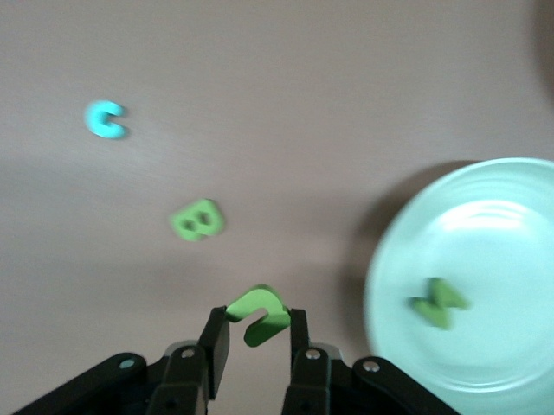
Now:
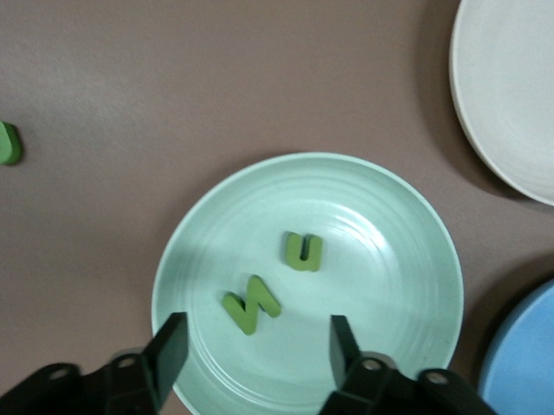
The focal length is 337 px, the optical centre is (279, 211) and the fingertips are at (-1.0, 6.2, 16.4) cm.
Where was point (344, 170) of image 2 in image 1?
[517, 170]
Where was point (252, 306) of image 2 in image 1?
[441, 305]
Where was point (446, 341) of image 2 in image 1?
out of view
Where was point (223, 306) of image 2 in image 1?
[416, 310]
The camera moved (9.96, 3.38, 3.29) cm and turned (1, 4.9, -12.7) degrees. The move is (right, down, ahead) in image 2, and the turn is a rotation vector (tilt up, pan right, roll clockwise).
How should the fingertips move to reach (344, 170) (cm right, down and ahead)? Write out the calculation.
Match in image 1: (517, 170)
Lens distortion: small
Without the rotation = (517, 170) rotated by (-1, -4.9, 12.7) degrees = (479, 225)
Disparity in x = 479 - 344 = 135 px
Pixels from centre = 479 - 279 = 200 px
Depth = (focal length * move right - pixels from centre * move ahead) / disparity = (337 * 9.96 - 200 * 3.29) / 135 = (3356.52 - 658) / 135 = 2698.52 / 135 = 20.0 cm
Right of the camera = (x - centre x) * depth / focal length = (344 - 279) * 20.0 / 337 = 3.9 cm
Down from the camera = (y - centre y) * depth / focal length = (170 - 211) * 20.0 / 337 = -2.4 cm
From the fingertips = (right, down, depth) - fingertips = (3.9, -2.4, 20.0) - (-1.0, 6.2, 16.4) = (4.9, -8.6, 3.6) cm
Between the fingers? no
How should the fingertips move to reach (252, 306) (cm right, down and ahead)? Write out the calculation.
Match in image 1: (441, 305)
Lens distortion: small
Without the rotation = (441, 305) rotated by (-1, -4.9, 12.7) degrees = (384, 337)
Disparity in x = 384 - 252 = 132 px
Pixels from centre = 384 - 279 = 105 px
Depth = (focal length * move right - pixels from centre * move ahead) / disparity = (337 * 9.96 - 105 * 3.29) / 132 = (3356.52 - 345.45) / 132 = 3011.07 / 132 = 22.8 cm
Right of the camera = (x - centre x) * depth / focal length = (252 - 279) * 22.8 / 337 = -1.8 cm
Down from the camera = (y - centre y) * depth / focal length = (306 - 211) * 22.8 / 337 = 6.4 cm
From the fingertips = (right, down, depth) - fingertips = (-1.8, 6.4, 22.8) - (-1.0, 6.2, 16.4) = (-0.8, 0.2, 6.4) cm
Between the fingers? no
